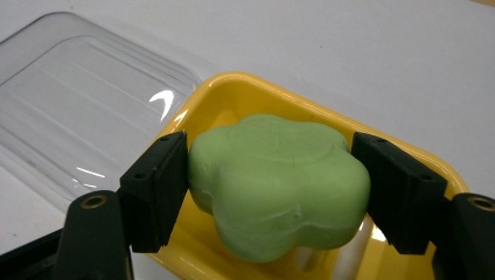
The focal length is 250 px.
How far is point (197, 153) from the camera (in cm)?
8.4
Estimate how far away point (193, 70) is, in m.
0.177
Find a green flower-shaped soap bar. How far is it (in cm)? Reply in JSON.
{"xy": [279, 180], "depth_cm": 7.1}
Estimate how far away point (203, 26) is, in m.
0.199
